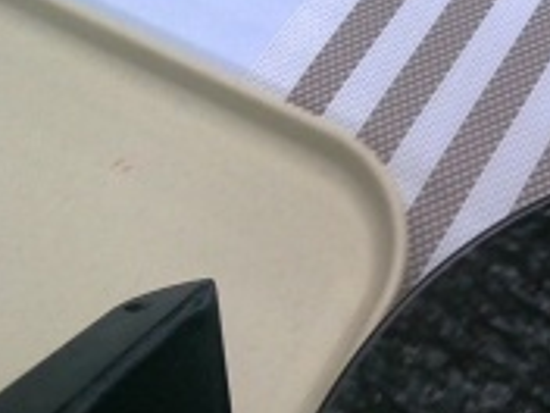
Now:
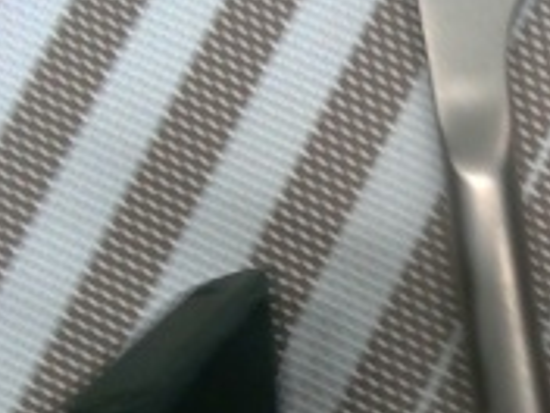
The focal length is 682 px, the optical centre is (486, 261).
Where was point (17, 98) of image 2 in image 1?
out of view
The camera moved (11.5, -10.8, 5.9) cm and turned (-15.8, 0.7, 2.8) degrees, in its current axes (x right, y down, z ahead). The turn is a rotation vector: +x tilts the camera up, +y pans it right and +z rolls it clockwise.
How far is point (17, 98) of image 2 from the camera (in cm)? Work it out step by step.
In image 1: out of view, so can't triangulate
Depth by eye ~ 10.7 cm
